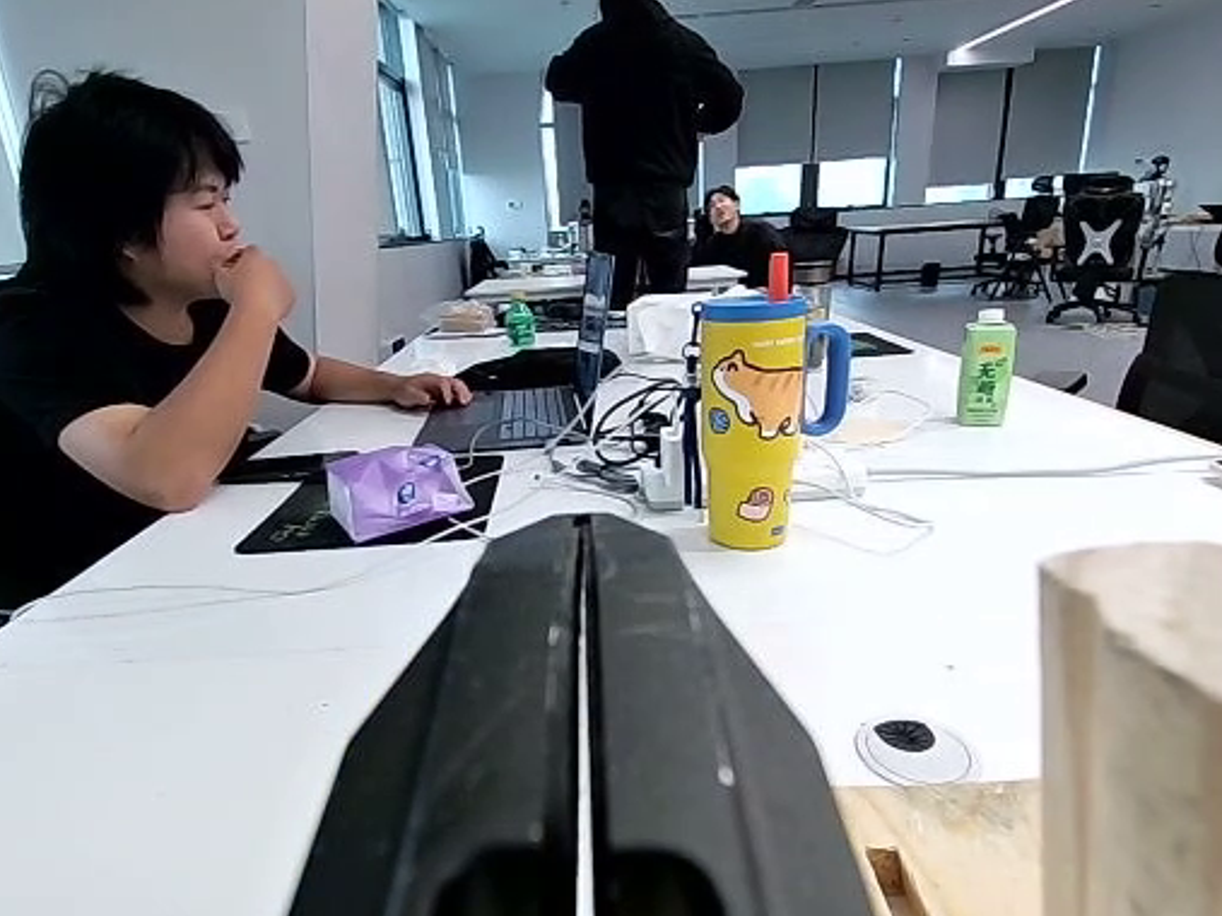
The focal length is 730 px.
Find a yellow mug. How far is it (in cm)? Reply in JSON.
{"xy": [755, 420], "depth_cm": 59.1}
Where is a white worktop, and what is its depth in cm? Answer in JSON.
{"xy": [75, 796], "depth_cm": 38.8}
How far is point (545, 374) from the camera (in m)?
1.31
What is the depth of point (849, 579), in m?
0.56
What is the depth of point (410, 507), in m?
0.71
